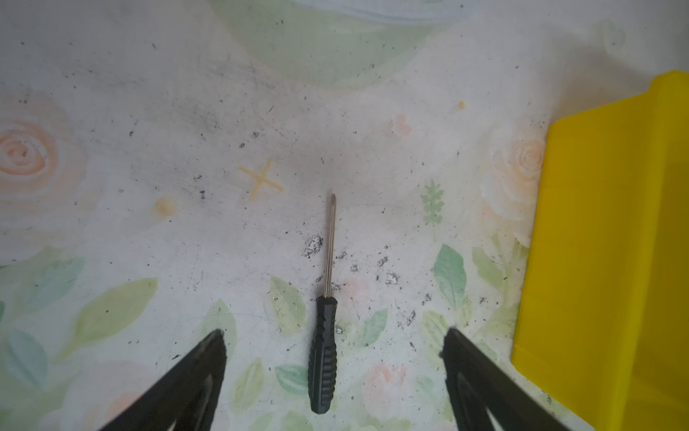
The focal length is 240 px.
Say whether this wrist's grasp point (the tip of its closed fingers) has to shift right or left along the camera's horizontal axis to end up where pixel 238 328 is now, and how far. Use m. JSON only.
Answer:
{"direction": "left", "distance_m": 0.071}

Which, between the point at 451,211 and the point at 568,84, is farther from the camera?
the point at 568,84

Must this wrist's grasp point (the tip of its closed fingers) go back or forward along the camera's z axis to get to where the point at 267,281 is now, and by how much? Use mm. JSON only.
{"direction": "forward", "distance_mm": 87}

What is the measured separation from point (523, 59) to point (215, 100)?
0.282 m

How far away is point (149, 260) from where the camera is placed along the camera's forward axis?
0.537 feet

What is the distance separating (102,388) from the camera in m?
0.158

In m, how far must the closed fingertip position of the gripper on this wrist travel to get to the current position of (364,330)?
0.114

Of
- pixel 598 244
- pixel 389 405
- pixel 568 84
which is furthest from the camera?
pixel 568 84

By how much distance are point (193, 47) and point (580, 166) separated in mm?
311

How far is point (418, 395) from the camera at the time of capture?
0.209m

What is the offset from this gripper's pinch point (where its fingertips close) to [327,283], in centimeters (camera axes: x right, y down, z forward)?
(-0.7, 0.3, 9.3)

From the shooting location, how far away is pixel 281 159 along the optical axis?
18.4 cm

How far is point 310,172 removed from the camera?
18.8cm

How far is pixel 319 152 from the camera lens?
0.190m

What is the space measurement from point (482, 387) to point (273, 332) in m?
0.147

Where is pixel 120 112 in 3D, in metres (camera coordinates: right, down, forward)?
(-0.145, -0.060, 0.161)

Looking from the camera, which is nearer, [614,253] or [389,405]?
[614,253]

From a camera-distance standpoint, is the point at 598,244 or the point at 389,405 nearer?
the point at 598,244

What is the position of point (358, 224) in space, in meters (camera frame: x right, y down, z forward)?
(0.017, 0.011, 0.196)

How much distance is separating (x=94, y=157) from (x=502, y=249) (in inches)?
12.89

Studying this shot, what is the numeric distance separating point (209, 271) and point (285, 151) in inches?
3.87

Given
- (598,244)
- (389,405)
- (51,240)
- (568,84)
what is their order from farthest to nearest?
(568,84) → (389,405) → (598,244) → (51,240)

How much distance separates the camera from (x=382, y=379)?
0.661 ft

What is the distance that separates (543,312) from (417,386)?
0.122 meters

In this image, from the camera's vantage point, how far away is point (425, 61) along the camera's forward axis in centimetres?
21.1

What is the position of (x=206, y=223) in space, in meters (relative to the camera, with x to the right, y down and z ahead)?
(-0.093, 0.010, 0.172)

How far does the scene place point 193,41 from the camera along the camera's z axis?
0.171 metres
